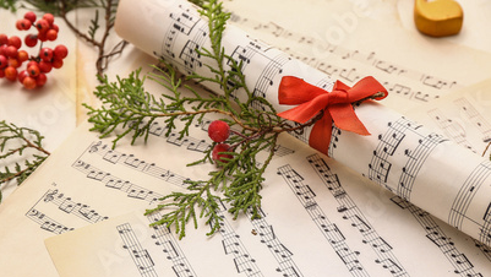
Taking its longest dimension, the red ribbon bow at x=328, y=106 measures about 6.8 cm.
From the berry sprig at x=20, y=56 to the red ribbon bow at x=328, y=106 it is 22.3 cm.
From where the picture was taken, the red ribbon bow at x=328, y=106 is about 62.0 cm away.
